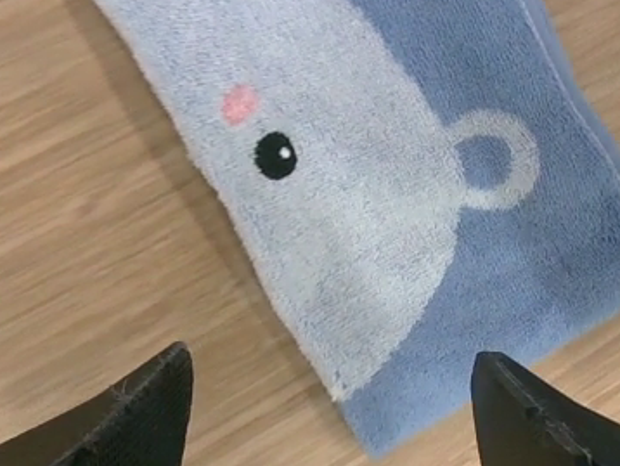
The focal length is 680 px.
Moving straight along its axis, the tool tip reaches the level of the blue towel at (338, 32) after 5 inches.
